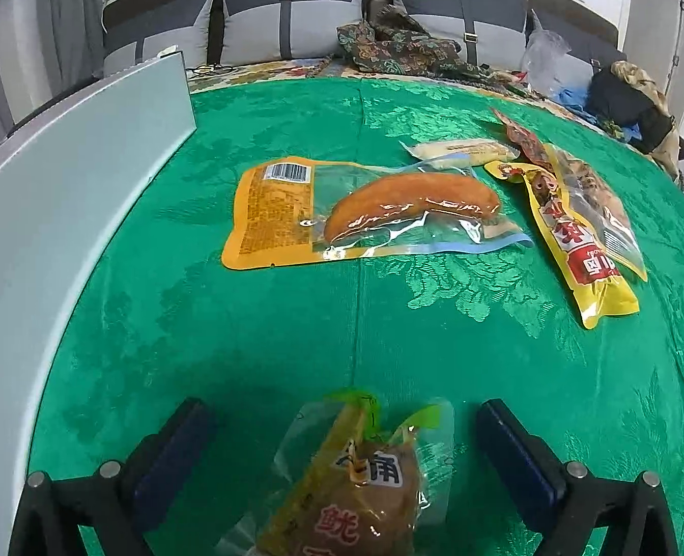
(1) How far does the camera sit from pixel (109, 210)? Tell me briefly.
Solution: Estimated at 17.4 centimeters.
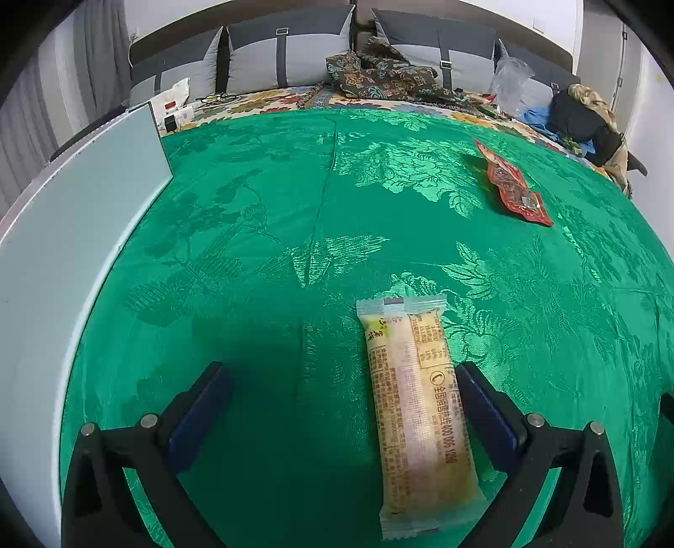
(2) How far does the camera sit from pixel (200, 313)? Tell me briefly.
Solution: Estimated at 13.0 centimeters.
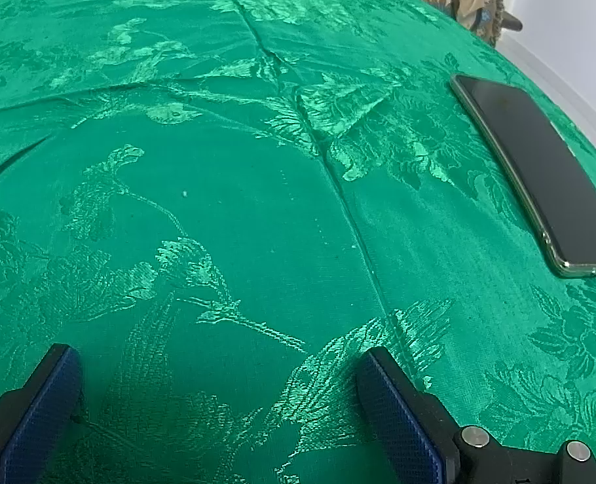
(3) How far does the camera sit from pixel (353, 427)? Tell me briefly.
Solution: Estimated at 11.0 centimeters.
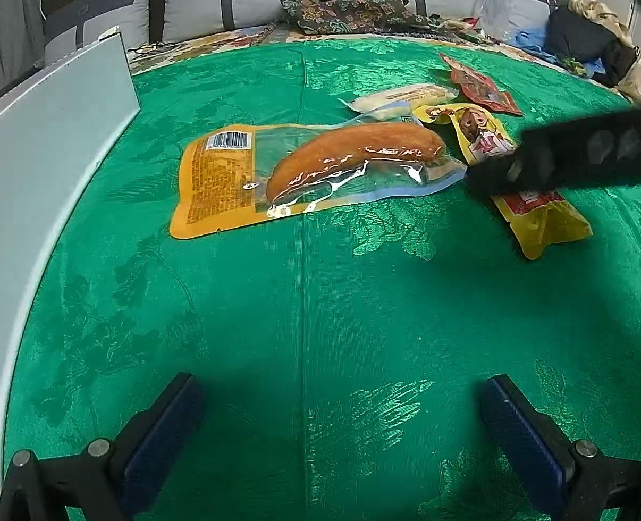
(4) How far does the camera sit from pixel (296, 475)? Tell me briefly.
Solution: Estimated at 9.1 centimeters.
